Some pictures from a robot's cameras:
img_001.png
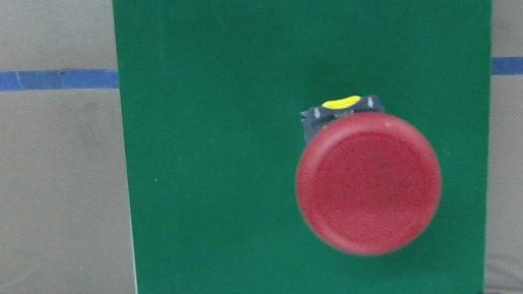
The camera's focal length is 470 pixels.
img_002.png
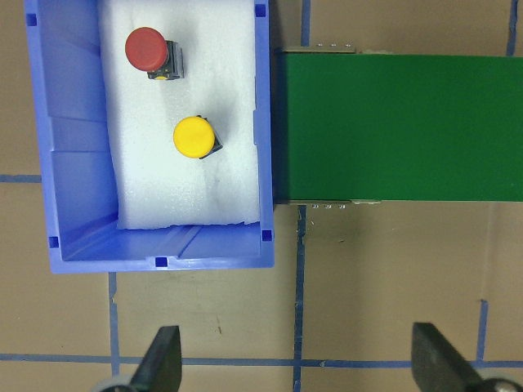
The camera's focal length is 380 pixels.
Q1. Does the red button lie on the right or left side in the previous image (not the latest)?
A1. right

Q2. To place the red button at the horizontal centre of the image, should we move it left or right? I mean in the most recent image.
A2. right

